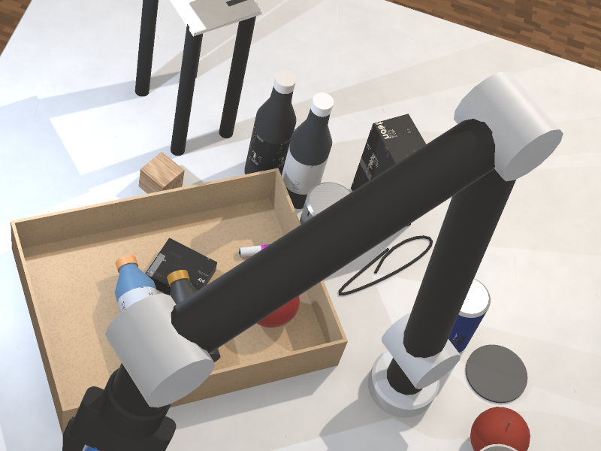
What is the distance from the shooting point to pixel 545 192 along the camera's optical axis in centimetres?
208.9

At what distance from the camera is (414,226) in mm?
2012

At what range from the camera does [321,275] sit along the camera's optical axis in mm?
1254

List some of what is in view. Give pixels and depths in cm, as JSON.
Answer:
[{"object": "bottle", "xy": [273, 127], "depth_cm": 188.4}]

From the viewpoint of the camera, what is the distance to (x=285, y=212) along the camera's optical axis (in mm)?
1929

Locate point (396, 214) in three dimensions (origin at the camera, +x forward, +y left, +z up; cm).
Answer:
(125.4, -9.3, 1.1)

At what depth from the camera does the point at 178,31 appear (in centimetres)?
214.7

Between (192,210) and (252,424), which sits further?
(192,210)

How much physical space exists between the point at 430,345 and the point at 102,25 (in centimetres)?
82.2

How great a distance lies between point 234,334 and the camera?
1.25 m

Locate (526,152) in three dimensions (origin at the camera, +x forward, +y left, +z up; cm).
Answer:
(126.3, -22.0, 7.1)

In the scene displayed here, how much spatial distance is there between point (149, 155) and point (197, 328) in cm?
81.4

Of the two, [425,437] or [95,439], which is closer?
[95,439]

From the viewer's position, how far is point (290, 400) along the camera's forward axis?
1.82 metres

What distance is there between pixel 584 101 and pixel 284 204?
1.987ft

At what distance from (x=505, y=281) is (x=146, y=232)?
0.55 m

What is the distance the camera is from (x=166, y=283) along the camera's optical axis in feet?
6.07
